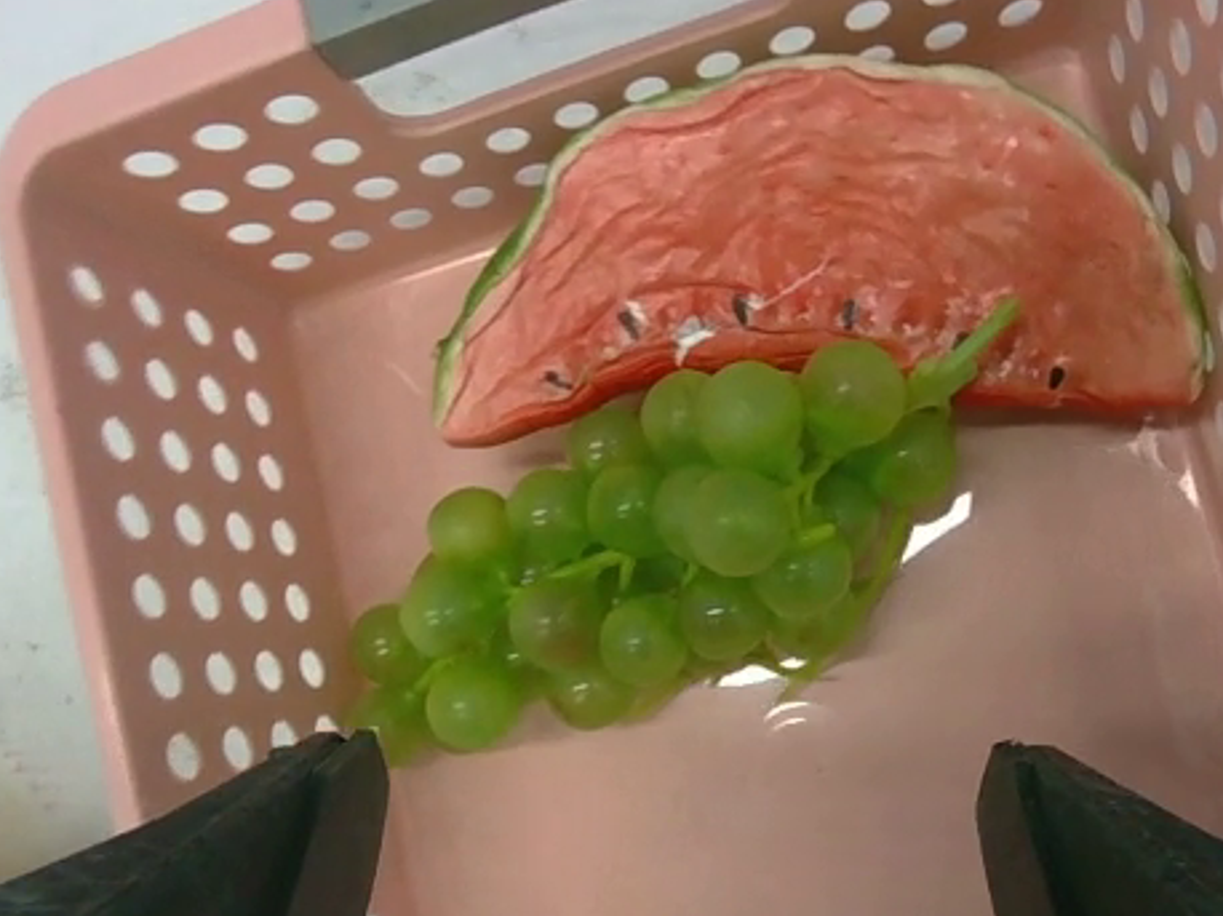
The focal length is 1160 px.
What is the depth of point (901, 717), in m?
0.250
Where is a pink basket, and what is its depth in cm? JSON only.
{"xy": [666, 879], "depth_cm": 26.0}
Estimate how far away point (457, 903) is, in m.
0.269
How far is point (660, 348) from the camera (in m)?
0.229
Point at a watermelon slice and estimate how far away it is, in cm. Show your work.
Pixel: (823, 198)
Edge pixels: (492, 256), (1164, 231)
Apparent size = sqrt((1164 - 492)^2 + (256 - 231)^2) = 672 px
Real size: about 12.7 cm
Distance = focal length * real size / apparent size = 1160 * 12.7 / 672 = 21.9 cm
